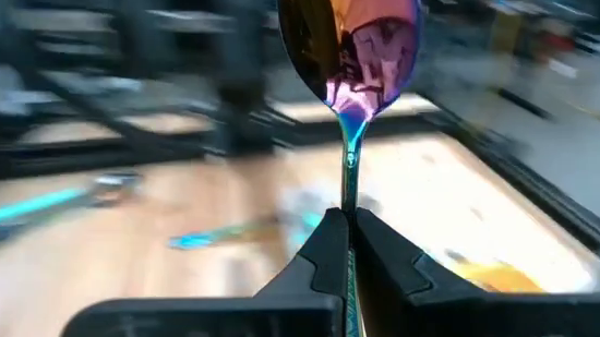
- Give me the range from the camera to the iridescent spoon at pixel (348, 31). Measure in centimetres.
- about 8.6 centimetres
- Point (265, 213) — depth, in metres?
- about 0.457 metres
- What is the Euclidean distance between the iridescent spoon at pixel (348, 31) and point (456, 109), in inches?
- about 120.5 inches
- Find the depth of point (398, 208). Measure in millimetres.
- about 459 millimetres
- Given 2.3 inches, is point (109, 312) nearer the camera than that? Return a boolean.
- true
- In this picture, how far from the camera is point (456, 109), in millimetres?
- about 2831 millimetres
